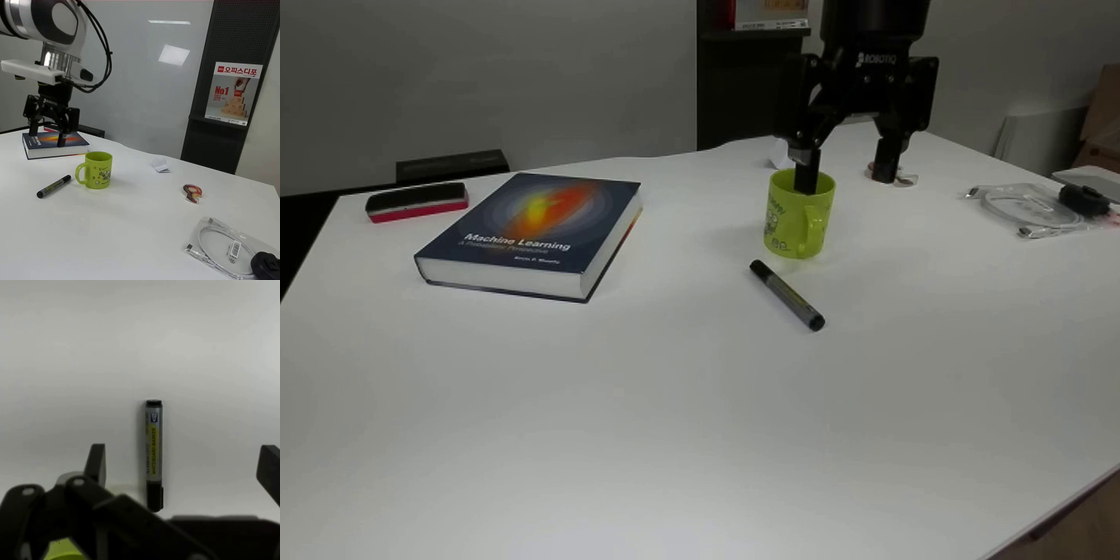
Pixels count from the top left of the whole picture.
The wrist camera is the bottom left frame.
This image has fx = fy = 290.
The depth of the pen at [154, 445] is 12.2 inches.
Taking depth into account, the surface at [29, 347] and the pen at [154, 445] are 6.6 inches apart.
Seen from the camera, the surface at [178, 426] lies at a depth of 12.9 inches.
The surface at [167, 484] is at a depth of 13.3 inches.
